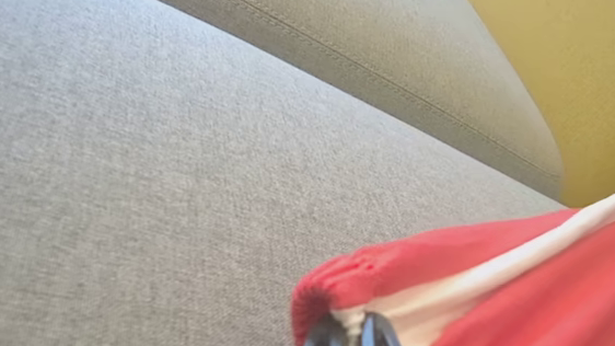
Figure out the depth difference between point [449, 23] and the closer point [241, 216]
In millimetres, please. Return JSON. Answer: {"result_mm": 470}
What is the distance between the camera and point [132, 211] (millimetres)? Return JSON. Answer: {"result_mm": 153}
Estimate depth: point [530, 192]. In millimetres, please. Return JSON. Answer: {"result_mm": 344}
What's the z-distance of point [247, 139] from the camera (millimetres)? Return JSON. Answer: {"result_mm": 212}
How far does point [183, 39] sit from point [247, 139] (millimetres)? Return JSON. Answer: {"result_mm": 65}
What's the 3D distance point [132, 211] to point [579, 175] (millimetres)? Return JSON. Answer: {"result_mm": 629}
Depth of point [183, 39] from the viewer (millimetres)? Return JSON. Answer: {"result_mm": 247}
